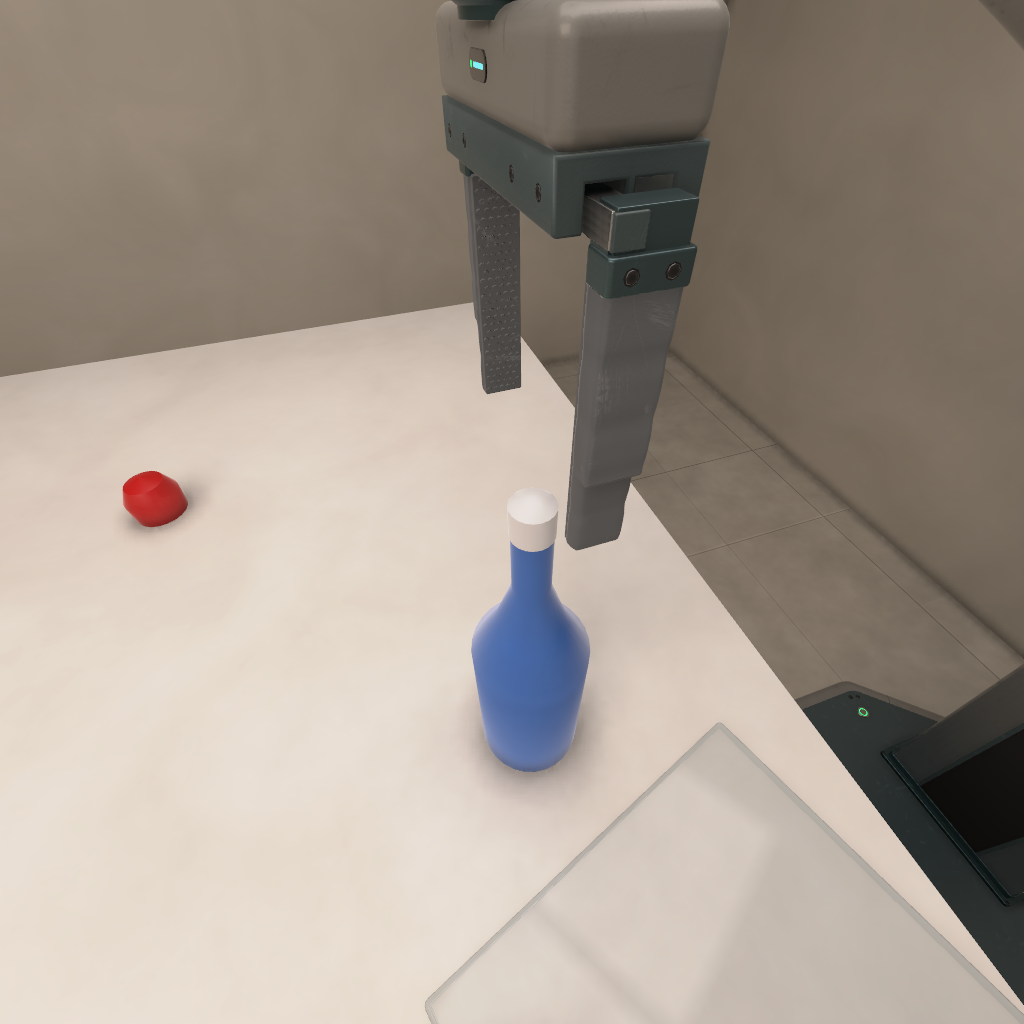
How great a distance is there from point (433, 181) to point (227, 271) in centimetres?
83.8

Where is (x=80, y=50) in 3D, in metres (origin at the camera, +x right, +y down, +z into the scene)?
(-1.204, -1.287, 1.398)

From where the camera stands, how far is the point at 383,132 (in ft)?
5.690

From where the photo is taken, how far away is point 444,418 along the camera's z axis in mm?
990

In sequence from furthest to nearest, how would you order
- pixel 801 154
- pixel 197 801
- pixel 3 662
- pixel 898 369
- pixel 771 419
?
pixel 771 419, pixel 801 154, pixel 898 369, pixel 3 662, pixel 197 801

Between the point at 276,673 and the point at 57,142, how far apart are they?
190.8 cm

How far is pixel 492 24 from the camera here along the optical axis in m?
0.143

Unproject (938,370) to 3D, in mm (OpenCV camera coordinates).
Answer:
(1217, -404, 1431)

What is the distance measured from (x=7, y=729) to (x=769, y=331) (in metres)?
2.335

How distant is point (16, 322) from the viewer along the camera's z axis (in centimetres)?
176.6

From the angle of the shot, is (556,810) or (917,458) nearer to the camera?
(556,810)

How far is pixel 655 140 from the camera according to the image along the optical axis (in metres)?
0.134

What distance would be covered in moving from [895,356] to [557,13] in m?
1.876

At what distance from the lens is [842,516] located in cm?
179.4

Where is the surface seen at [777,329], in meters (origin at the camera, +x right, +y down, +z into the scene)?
(1.028, -0.706, 1.941)

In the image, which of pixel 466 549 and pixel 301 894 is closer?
pixel 301 894

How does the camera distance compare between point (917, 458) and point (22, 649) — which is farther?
point (917, 458)

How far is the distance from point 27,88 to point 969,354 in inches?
106.69

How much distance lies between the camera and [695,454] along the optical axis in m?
2.052

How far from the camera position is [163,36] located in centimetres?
142.9

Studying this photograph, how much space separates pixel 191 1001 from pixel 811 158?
92.28 inches

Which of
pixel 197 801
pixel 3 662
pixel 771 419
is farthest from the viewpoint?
pixel 771 419

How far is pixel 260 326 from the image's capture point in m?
2.028
